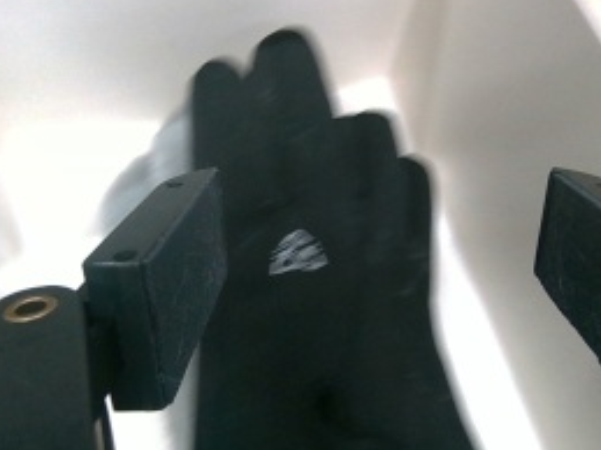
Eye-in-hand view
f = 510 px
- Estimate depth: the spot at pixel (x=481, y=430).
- Approx. 22.7 centimetres.
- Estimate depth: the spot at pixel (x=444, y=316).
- Approx. 24.5 centimetres.
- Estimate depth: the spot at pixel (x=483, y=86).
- Approx. 20.7 centimetres.
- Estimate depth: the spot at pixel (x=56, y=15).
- Approx. 20.7 centimetres.
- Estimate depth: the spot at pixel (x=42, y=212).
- Approx. 25.3 centimetres.
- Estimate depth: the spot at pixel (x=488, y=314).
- Approx. 24.3 centimetres.
